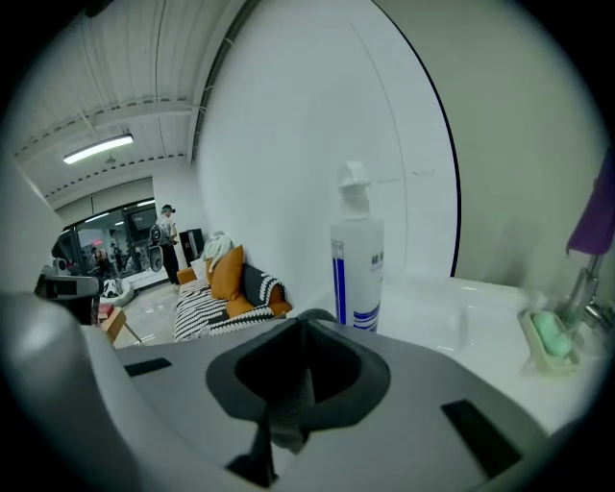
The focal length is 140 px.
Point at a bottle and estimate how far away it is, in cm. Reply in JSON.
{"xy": [356, 269], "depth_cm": 13.5}
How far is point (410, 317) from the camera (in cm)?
19.9
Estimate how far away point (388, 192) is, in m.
0.254
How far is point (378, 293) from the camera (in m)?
0.146
